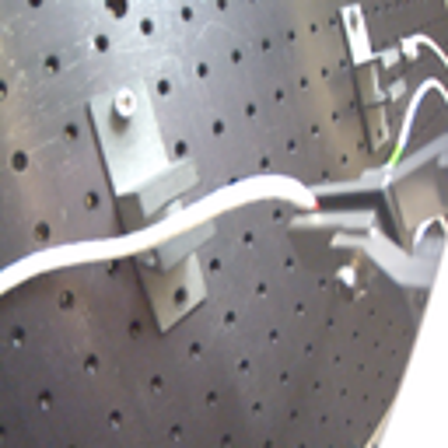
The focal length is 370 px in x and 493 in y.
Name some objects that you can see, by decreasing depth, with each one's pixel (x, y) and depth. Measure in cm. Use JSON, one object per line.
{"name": "white cable", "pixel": [428, 85], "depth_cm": 33.6}
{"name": "white cable", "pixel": [411, 47], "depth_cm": 31.1}
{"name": "gray metal bracket", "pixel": [372, 96], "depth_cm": 27.2}
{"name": "silver screw", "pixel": [124, 99], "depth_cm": 15.5}
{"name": "gray metal bracket", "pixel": [148, 187], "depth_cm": 13.9}
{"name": "white cable", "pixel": [257, 187], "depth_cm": 12.7}

